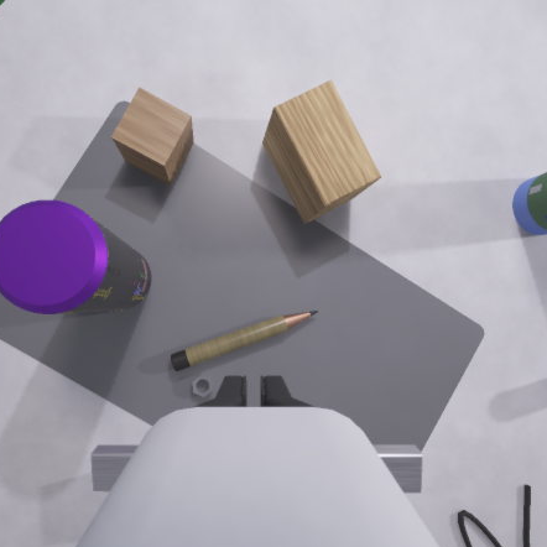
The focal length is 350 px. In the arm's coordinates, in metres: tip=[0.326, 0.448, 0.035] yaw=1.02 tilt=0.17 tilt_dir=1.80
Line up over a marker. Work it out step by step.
Marker: at (236, 340)
Going straight down, the gripper lands at: (234, 354)
Error right in the image ≈ 0.002 m
Error up in the image ≈ 0.013 m
Image right, in the arm's axes = (cos(yaw), sin(yaw)) = (cos(1.02), sin(1.02)) = (0.523, 0.852)
Image up, in the arm's axes = (-sin(yaw), cos(yaw)) = (-0.852, 0.523)
Move = error right * image right + error up * image up = 0.002 * (0.523, 0.852) + 0.013 * (-0.852, 0.523) = (-0.010, 0.009) m
Goal = tip + move = (0.326, 0.448) + (-0.010, 0.009) = (0.316, 0.457) m
Distance to move = sqrt((-0.010)^2 + 0.009^2) = 0.013 m
Lined up before the move (within 0.02 m)? 0.013 < 0.02, so yes
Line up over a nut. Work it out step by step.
Nut: at (202, 391)
Going straight down, the gripper lands at: (234, 354)
Error right in the image ≈ -0.027 m
Error up in the image ≈ -0.029 m
Image right, in the arm's axes = (cos(yaw), sin(yaw)) = (cos(1.02), sin(1.02)) = (0.523, 0.852)
Image up, in the arm's axes = (-sin(yaw), cos(yaw)) = (-0.852, 0.523)
Move = error right * image right + error up * image up = -0.027 * (0.523, 0.852) + (-0.029) * (-0.852, 0.523) = (0.011, -0.038) m
Goal = tip + move = (0.326, 0.448) + (0.011, -0.038) = (0.337, 0.410) m
Distance to move = sqrt(0.011^2 + (-0.038)^2) = 0.040 m
Lined up before the move (within 0.02 m)? 0.040 >= 0.02, so no
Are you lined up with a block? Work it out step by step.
Block: at (318, 151)
Going straight down, the gripper lands at: (234, 354)
Error right in the image ≈ 0.059 m
Error up in the image ≈ 0.150 m
Image right, in the arm's axes = (cos(yaw), sin(yaw)) = (cos(1.02), sin(1.02)) = (0.523, 0.852)
Image up, in the arm's axes = (-sin(yaw), cos(yaw)) = (-0.852, 0.523)
Move = error right * image right + error up * image up = 0.059 * (0.523, 0.852) + 0.150 * (-0.852, 0.523) = (-0.097, 0.129) m
Goal = tip + move = (0.326, 0.448) + (-0.097, 0.129) = (0.229, 0.577) m
Distance to move = sqrt((-0.097)^2 + 0.129^2) = 0.161 m
Lined up (within 0.02 m)? 0.161 >= 0.02, so no
